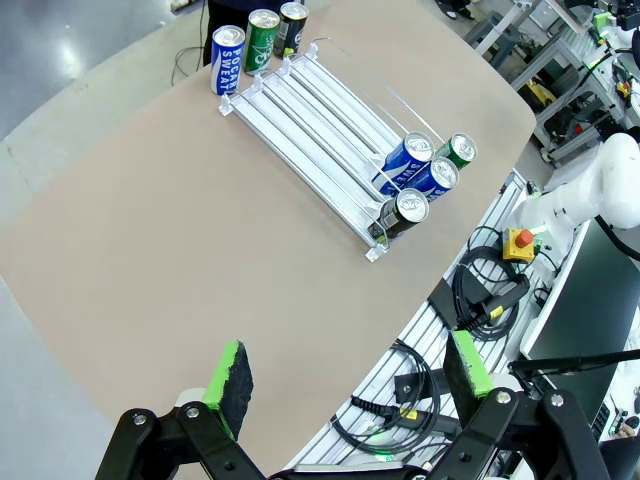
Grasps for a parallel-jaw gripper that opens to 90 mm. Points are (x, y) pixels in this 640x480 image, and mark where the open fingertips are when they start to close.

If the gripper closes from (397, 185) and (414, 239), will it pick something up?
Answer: Yes

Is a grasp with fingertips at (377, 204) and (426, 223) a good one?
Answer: Yes

